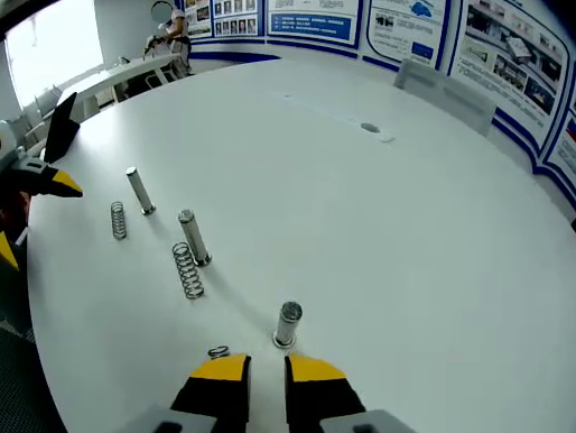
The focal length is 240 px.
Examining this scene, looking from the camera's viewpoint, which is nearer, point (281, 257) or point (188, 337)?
point (188, 337)

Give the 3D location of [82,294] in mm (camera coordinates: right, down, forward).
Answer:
(-197, 68, 155)

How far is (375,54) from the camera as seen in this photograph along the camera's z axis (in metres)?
1.629

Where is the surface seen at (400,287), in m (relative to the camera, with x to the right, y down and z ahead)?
(0.103, 0.061, 0.190)

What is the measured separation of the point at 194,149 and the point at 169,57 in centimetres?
201.7

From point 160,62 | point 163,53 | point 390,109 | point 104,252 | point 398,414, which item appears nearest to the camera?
point 398,414

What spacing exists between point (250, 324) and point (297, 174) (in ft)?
0.616

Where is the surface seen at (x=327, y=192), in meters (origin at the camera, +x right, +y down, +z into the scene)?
(0.046, -0.028, 0.270)

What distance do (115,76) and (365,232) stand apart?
2188mm

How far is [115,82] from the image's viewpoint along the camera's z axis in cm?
135.0

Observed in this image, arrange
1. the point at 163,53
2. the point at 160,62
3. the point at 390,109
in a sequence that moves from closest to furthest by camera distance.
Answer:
the point at 390,109
the point at 160,62
the point at 163,53

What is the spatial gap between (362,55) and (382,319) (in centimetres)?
228.1

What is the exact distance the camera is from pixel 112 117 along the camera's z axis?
47.3cm

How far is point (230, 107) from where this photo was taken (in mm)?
446

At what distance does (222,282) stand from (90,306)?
0.133 meters

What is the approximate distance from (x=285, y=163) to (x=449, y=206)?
23.9 centimetres

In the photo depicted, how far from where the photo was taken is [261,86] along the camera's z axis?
56.4cm

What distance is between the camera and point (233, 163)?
29.9cm

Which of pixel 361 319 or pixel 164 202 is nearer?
pixel 361 319

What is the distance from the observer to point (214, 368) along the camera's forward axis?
0.080m

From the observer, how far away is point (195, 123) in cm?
38.9

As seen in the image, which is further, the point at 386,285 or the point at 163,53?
the point at 163,53

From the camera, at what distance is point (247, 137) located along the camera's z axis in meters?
0.351
